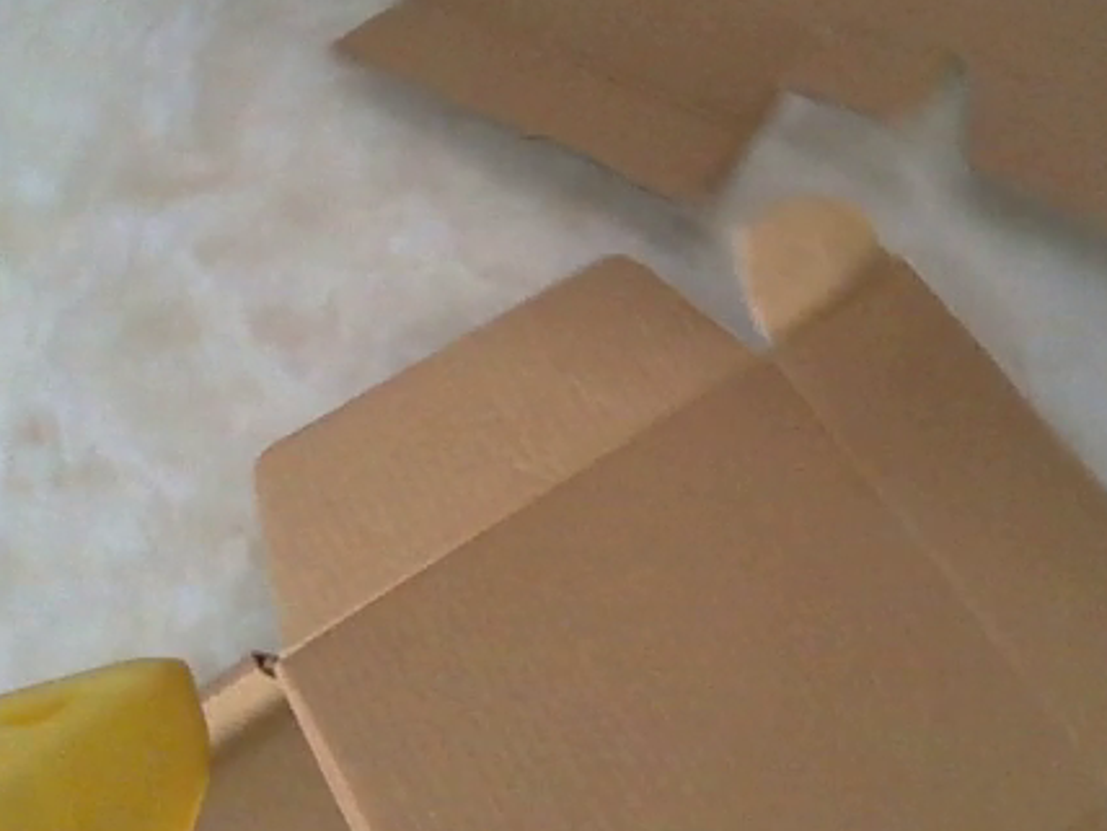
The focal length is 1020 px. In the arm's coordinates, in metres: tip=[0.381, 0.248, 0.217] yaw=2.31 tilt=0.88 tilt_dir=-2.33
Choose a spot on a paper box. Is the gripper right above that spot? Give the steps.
Paper box: pixel (689, 632)
Where the gripper would land: (742, 756)
Error right in the picture ≈ -0.013 m
Error up in the picture ≈ 0.029 m
Picture right, in the arm's axes = (cos(yaw), sin(yaw)) = (cos(2.31), sin(2.31)) = (-0.674, 0.739)
Picture up, in the arm's axes = (-sin(yaw), cos(yaw)) = (-0.739, -0.674)
Move = error right × picture right + error up × picture up = -0.013 × (-0.674, 0.739) + 0.029 × (-0.739, -0.674) = (-0.013, -0.029) m
Goal = tip + move = (0.381, 0.248) + (-0.013, -0.029) = (0.368, 0.219) m
Distance to move = √((-0.013)² + (-0.029)²) = 0.032 m
Lined up (within 0.02 m)? 0.032 ≥ 0.02, so no
